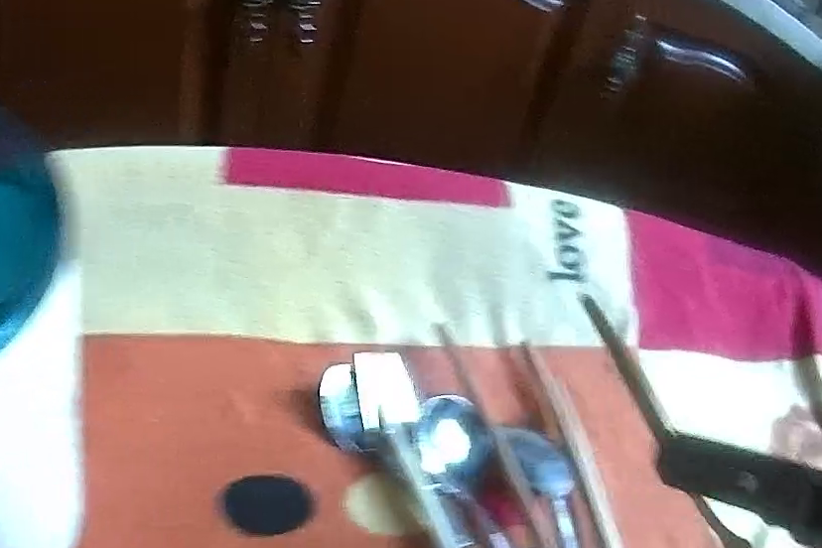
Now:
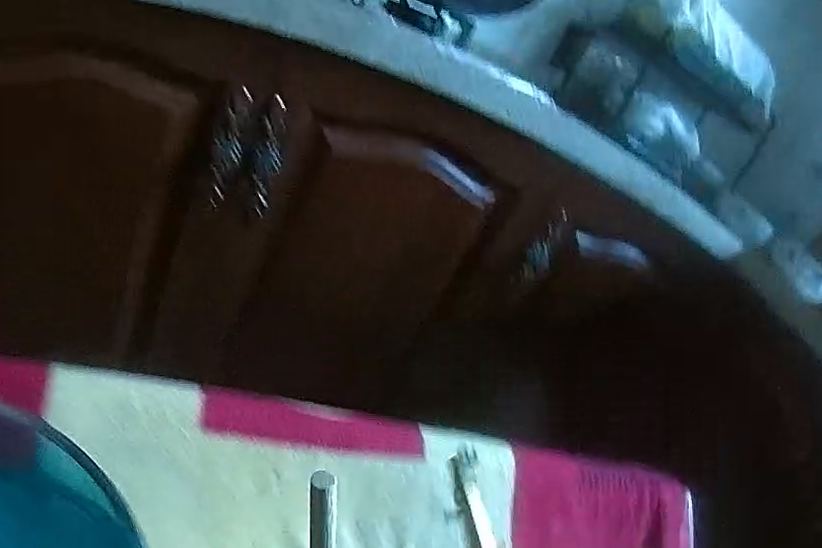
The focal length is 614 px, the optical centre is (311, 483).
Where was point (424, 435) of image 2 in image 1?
[510, 186]
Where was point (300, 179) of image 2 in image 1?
[343, 0]
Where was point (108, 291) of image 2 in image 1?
hidden
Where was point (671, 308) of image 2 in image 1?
[777, 126]
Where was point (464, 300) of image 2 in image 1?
[552, 118]
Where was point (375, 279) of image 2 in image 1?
[451, 100]
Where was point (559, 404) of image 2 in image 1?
hidden
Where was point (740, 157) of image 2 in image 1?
out of view
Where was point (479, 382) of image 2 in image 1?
hidden
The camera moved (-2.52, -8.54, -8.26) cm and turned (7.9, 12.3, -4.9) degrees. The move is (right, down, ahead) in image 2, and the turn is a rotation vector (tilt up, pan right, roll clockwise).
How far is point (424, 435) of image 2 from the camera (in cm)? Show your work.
In image 1: (510, 186)
Lens distortion: too large to triangulate
Depth by eye ≈ 43.5 cm
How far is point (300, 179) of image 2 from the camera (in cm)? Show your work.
In image 1: (343, 0)
Lens distortion: too large to triangulate
Depth by eye ≈ 64.8 cm
